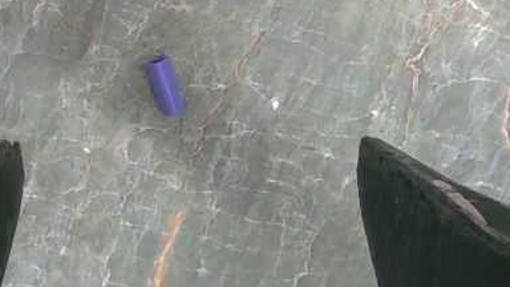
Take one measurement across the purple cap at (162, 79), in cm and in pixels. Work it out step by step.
True span ~ 3.2 cm
Edge pixels: (156, 58), (174, 115)
Span in the image = sqrt((174 - 156)**2 + (115 - 58)**2) = 60 px
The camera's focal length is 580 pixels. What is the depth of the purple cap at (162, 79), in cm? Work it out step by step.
Distance = focal length * true span / span in the image = 580 * 3.2 / 60 = 30.9 cm
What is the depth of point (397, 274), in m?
0.119
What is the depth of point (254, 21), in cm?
30.9
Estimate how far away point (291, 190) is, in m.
0.332
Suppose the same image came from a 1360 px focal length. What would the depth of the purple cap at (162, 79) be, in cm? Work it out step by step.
Distance = focal length * true span / span in the image = 1360 * 3.2 / 60 = 72.5 cm
